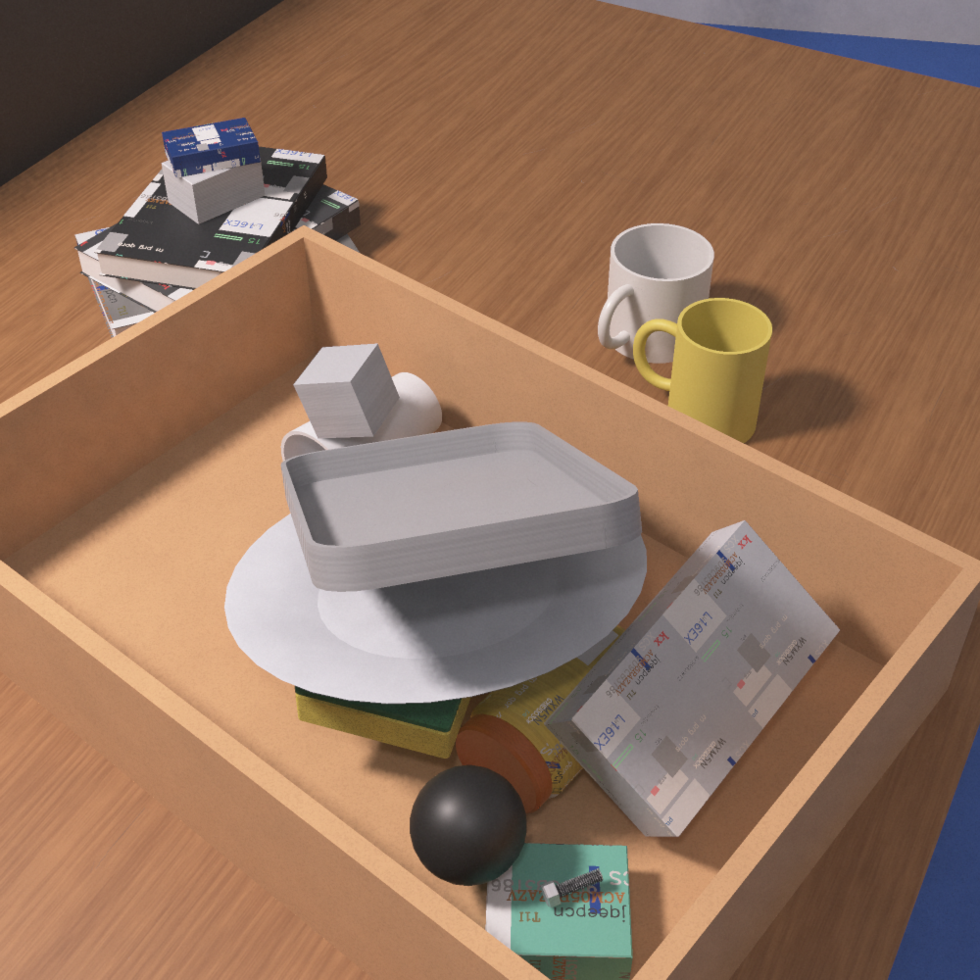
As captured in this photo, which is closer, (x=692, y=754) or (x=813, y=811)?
(x=813, y=811)

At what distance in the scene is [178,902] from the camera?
827 millimetres

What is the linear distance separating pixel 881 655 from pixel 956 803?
89.2 centimetres

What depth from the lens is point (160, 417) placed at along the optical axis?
3.578 ft

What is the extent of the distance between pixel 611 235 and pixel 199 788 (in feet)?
2.417

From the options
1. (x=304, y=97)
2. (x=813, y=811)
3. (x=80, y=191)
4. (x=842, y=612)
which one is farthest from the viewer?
(x=304, y=97)

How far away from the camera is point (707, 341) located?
1.132 meters

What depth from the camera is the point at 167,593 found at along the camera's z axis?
1003 millimetres

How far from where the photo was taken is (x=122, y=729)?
846mm

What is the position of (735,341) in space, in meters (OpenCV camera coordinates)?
(0.198, -0.120, 1.127)

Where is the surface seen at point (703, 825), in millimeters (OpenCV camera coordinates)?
(131, 207, 862)

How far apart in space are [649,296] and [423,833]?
54.7cm

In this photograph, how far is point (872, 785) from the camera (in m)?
0.879

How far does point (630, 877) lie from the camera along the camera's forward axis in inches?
32.89

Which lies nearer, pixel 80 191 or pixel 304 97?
pixel 80 191

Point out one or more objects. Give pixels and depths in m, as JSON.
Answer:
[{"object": "ball", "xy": [467, 825], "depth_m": 0.761}, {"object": "tray", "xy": [450, 498], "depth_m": 0.868}]

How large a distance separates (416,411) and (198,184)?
30.7 cm

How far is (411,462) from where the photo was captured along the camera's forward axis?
0.978 metres
